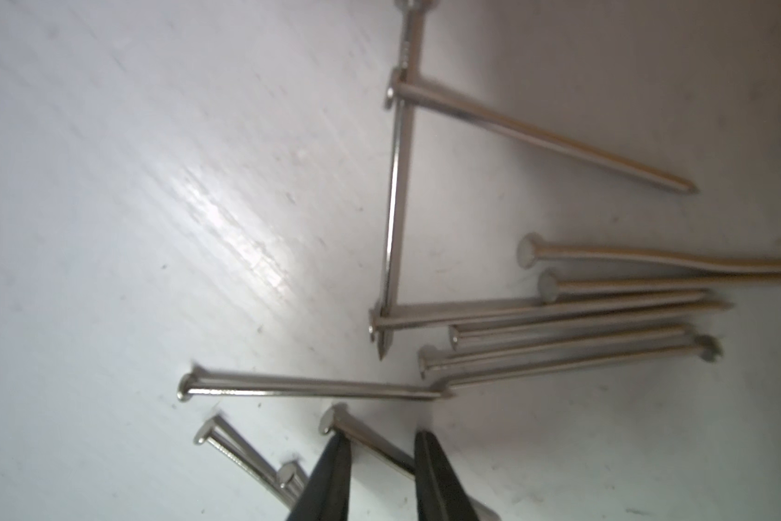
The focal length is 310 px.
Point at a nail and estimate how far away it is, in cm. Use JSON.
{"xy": [466, 334], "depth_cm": 7.3}
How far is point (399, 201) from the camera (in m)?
0.065
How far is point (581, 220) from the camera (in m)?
0.066
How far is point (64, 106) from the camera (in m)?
0.058
